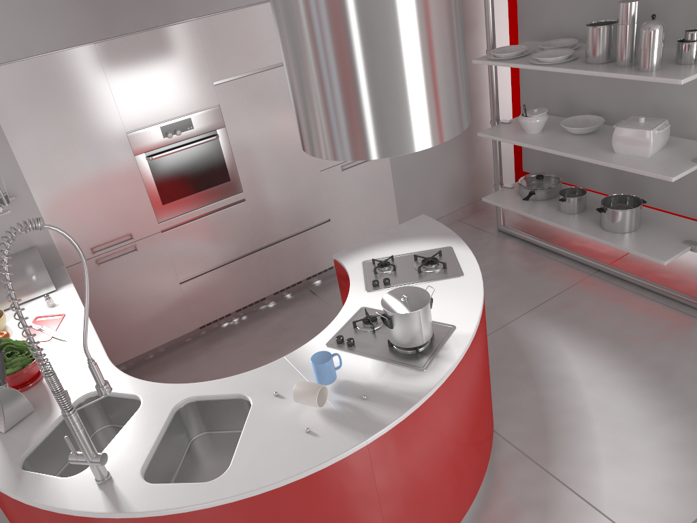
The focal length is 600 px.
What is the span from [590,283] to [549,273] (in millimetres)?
292

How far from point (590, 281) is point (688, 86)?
1.33 m

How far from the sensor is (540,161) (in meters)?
4.70

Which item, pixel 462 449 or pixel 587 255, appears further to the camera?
pixel 587 255

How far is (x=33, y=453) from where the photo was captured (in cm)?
223

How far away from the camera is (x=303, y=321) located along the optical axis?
4248mm

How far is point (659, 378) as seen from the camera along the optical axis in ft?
10.5

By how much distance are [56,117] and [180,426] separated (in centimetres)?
200

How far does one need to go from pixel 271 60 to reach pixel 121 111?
1.00 m

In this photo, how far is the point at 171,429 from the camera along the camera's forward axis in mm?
2248

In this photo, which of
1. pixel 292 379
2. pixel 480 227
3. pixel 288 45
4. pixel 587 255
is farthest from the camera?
pixel 480 227

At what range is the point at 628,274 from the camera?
3.98 meters

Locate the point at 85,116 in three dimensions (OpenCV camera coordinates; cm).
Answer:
(-149, -82, 341)

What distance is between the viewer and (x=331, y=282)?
15.3 feet

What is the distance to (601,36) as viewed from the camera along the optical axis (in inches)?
132

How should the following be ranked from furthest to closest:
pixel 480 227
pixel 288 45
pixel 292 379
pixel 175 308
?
pixel 480 227, pixel 175 308, pixel 292 379, pixel 288 45

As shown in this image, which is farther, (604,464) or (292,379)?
(604,464)

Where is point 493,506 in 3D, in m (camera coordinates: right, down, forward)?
(0.65, 1.09, 2.69)

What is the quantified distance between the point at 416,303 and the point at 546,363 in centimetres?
155

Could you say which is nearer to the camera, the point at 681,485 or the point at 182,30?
the point at 681,485

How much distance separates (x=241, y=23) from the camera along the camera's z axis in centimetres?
370

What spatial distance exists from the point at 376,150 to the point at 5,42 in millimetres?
2281

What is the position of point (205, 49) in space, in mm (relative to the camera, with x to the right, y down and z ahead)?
(-859, -1277, 3637)
